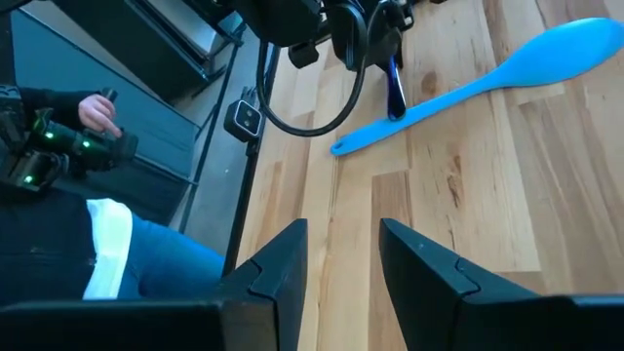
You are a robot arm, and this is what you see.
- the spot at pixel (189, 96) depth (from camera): 3.00 m
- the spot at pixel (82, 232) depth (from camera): 0.52 m
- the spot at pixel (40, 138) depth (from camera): 0.42 m
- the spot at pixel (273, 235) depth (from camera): 0.38 m
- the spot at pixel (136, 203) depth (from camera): 1.93 m
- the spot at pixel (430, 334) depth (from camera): 0.07 m
